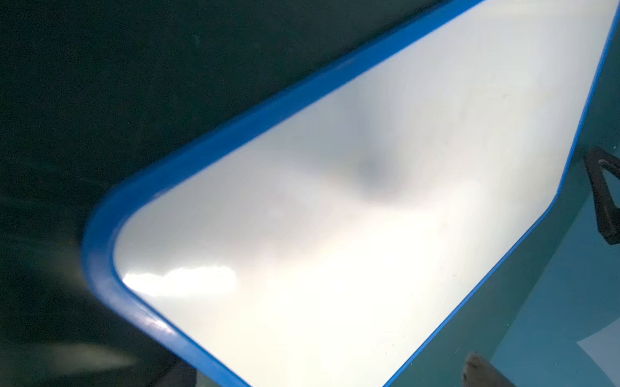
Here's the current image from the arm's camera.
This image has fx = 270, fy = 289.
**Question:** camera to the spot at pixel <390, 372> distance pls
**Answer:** roughly 20.0 centimeters

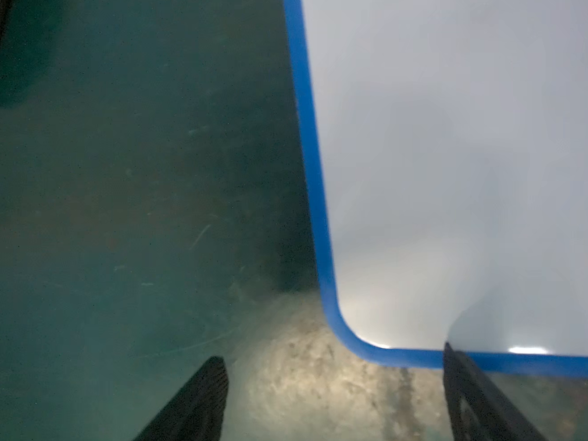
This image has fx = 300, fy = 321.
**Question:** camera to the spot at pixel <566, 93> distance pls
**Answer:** roughly 7.4 centimeters

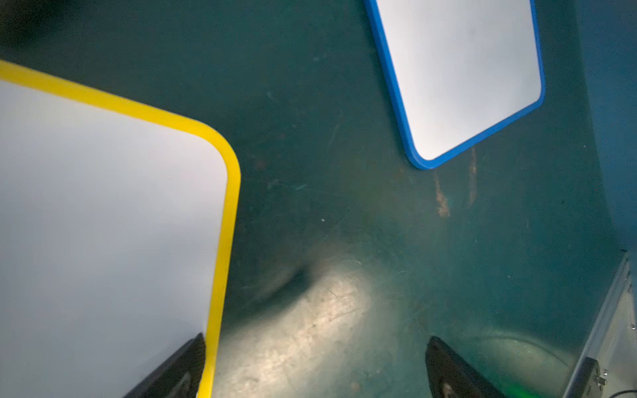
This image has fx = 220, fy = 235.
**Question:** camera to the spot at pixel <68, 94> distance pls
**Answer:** roughly 7.9 centimeters

